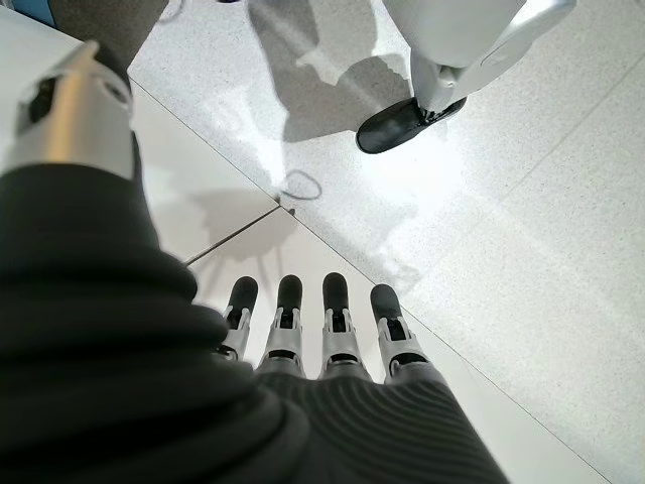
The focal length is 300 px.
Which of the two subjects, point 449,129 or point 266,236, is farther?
point 449,129

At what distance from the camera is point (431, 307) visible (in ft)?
1.98

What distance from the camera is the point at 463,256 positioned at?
0.58 m

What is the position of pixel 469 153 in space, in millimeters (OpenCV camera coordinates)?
(307, -164, 537)

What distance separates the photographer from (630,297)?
0.56 meters

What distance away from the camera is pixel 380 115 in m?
0.51

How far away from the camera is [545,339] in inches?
23.31

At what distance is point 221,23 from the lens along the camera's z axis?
0.54m

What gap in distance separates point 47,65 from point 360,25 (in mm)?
459

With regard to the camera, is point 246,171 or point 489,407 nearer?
point 489,407

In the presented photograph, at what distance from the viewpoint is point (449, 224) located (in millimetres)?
566

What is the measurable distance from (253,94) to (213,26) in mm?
136

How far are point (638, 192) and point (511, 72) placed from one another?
31.3 centimetres

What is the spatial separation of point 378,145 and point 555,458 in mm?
530

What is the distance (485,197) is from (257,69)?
0.47m

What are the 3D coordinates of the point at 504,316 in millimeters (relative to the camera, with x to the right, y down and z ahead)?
(408, 139, 592)

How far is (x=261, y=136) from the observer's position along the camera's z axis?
0.56 meters

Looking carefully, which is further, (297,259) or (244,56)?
(244,56)

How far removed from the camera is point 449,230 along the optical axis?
0.57 metres

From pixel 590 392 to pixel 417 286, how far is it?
0.42m

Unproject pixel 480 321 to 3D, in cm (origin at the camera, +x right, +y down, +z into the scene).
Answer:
(36.5, 15.1, 60.0)
